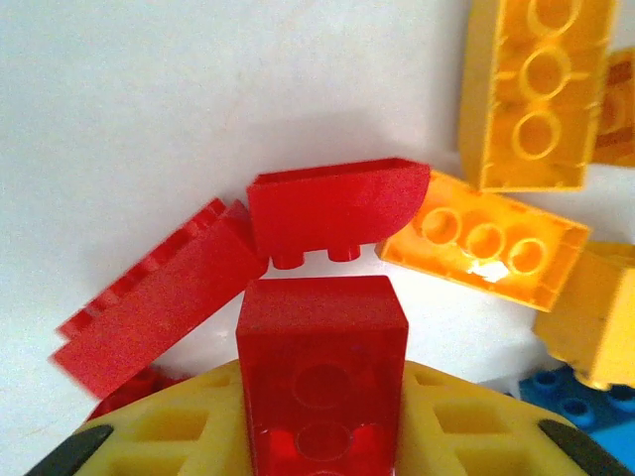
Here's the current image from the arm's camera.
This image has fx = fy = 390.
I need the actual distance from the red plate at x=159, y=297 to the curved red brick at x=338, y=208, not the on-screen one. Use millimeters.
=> 54 mm
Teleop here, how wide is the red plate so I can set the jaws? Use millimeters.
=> 23 mm
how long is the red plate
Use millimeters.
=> 66 mm
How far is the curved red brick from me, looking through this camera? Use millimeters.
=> 100 mm
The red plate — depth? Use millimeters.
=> 105 mm
